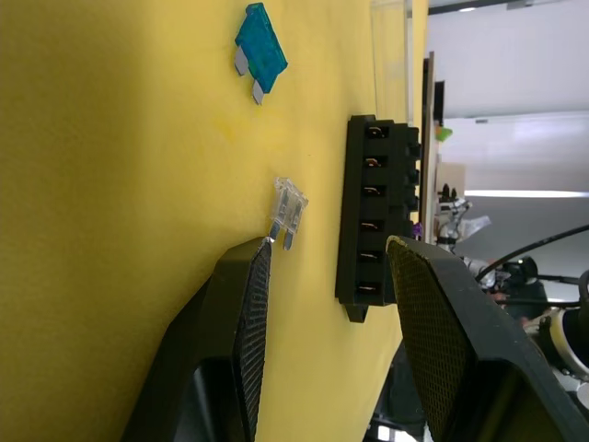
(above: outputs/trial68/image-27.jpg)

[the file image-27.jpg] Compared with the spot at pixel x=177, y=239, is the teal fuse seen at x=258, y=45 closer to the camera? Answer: nope
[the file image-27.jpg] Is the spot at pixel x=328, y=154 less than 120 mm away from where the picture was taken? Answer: nope
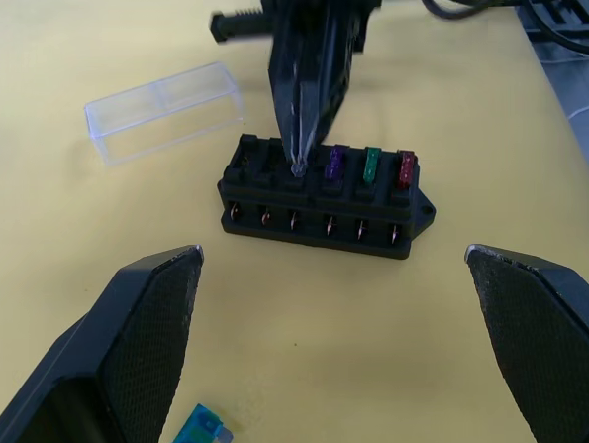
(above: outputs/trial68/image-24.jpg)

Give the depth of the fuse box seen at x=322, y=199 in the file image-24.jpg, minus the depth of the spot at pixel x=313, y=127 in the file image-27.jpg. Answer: 33 mm
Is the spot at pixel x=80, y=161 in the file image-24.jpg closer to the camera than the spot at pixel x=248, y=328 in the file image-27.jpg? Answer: nope
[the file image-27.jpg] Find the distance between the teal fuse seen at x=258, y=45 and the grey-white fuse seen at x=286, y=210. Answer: ~49 mm
